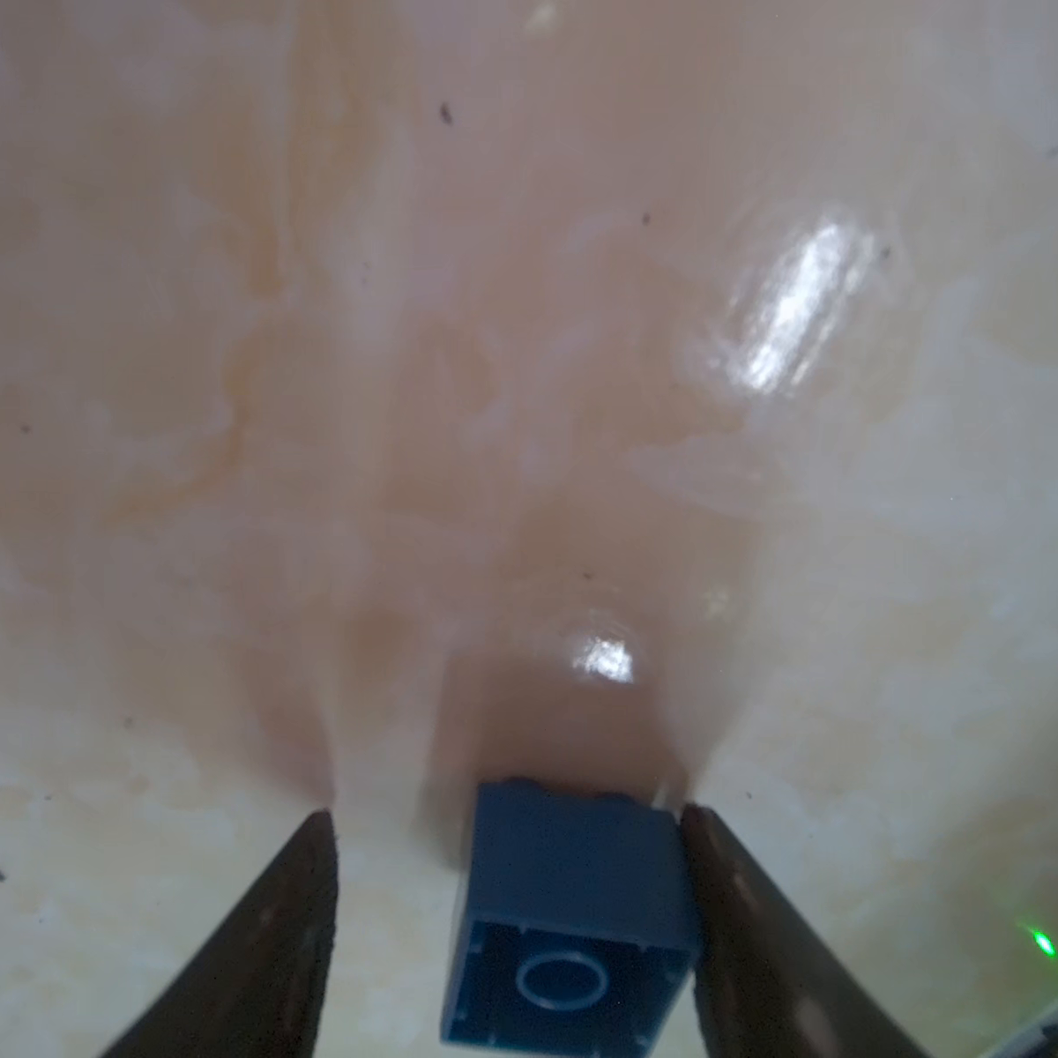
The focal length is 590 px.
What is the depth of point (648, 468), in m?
0.075
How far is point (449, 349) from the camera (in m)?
0.070
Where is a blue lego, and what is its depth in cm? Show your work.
Location: (578, 923)
Endpoints: (463, 907), (700, 945)
Size in pixels = sqrt((700 - 463)**2 + (945 - 907)**2) = 240 px
Real size ~ 3.1 cm
Distance from the camera = focal length * real size / size in pixels = 590 * 3.1 / 240 = 7.6 cm
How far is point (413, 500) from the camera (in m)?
0.078
